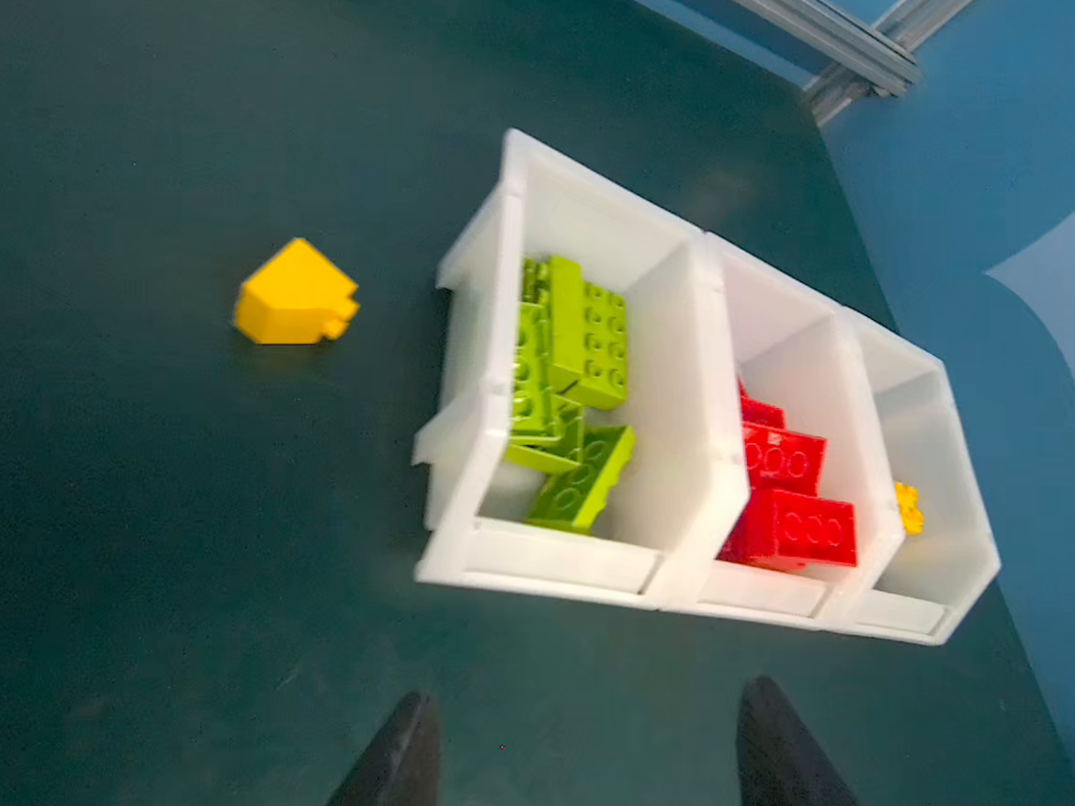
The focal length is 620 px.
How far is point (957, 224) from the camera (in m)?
0.610
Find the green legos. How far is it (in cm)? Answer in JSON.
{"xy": [575, 370], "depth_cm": 30.0}
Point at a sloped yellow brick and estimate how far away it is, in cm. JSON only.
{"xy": [295, 295], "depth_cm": 24.1}
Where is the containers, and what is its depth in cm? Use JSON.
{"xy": [552, 562], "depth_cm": 25.6}
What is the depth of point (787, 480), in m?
0.329
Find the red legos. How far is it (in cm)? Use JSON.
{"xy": [790, 507], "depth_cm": 31.4}
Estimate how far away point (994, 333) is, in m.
0.586
